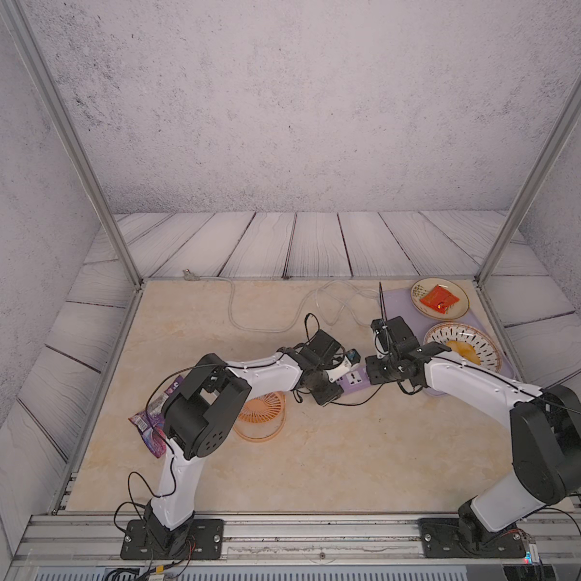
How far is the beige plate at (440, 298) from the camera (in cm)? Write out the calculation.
Endpoints: (410, 298), (469, 298)
Physical span ≈ 18.0 cm
Span in pixels = 469 − 410 = 59 px
Focal length ≈ 370 px
Depth = focal length × physical span ÷ span in pixels = 370 × 18.0 ÷ 59 = 112.9 cm
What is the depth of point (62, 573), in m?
0.714
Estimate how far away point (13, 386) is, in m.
0.721
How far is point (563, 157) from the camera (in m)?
0.903
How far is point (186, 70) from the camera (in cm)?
80.4
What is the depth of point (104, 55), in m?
0.781
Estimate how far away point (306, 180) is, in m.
1.007
